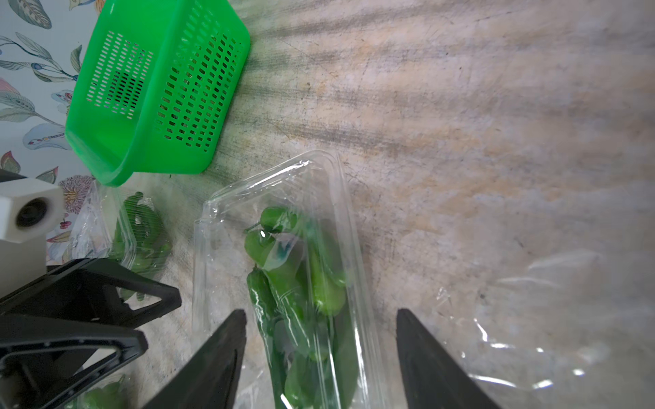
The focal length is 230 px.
need distance the spot at (147, 204) to the spot at (338, 55)
1) 19.0 cm
2) 36.6 cm
2

Could you estimate how far the spot at (444, 70) is from the camera?
1) 27.6 cm
2) 17.0 cm
2

depth of the spot at (396, 24)
1) 19.7 cm
2) 4.5 cm
3) 9.5 cm
1

What depth would a depth sensor at the camera report for the spot at (338, 55)?
1) 39.1 cm
2) 22.6 cm
3) 13.0 cm
4) 67.7 cm
2

Given the spot at (377, 365) and the spot at (147, 204), return the one farther from the camera.
1) the spot at (377, 365)
2) the spot at (147, 204)
2

is the spot at (364, 86) further away than 30 cm from cam
1) No
2) Yes
1

